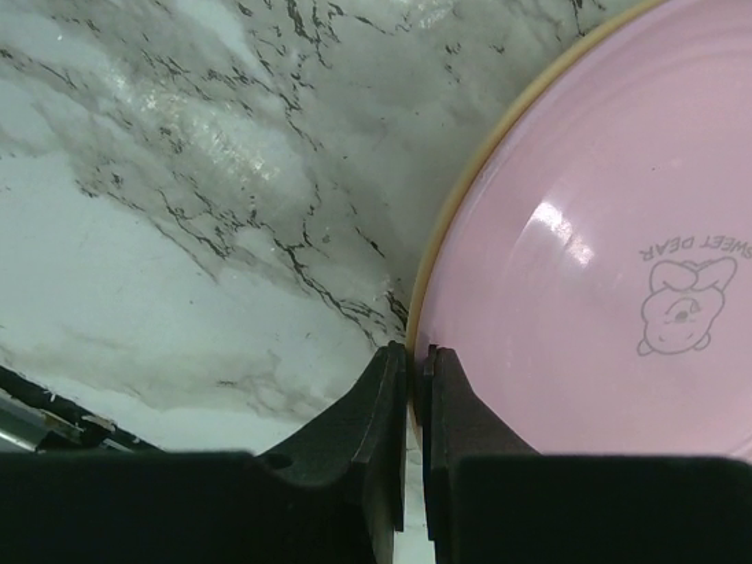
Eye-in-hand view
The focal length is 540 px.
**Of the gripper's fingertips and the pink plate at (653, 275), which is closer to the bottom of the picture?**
The gripper's fingertips.

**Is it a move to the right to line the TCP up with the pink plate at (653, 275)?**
Yes.

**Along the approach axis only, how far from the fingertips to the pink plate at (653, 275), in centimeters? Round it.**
3 cm.

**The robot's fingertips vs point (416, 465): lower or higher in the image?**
Higher.

